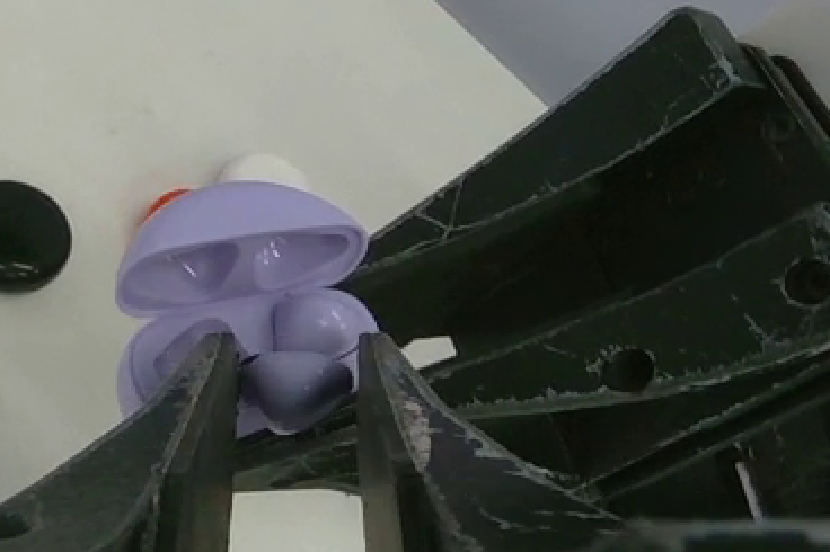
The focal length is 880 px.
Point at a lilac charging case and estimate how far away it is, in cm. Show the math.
Pixel: (242, 257)
Opposite edges: (121, 306), (344, 277)
Apparent size = √((344 − 121)² + (306 − 277)²) = 225 px
Actual size ≈ 4.1 cm
Depth = focal length × actual size / apparent size = 880 × 4.1 / 225 = 16.0 cm
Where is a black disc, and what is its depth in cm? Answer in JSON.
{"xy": [7, 235], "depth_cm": 34.9}
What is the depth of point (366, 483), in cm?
13.0
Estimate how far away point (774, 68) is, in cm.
16.6
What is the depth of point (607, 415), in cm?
17.2
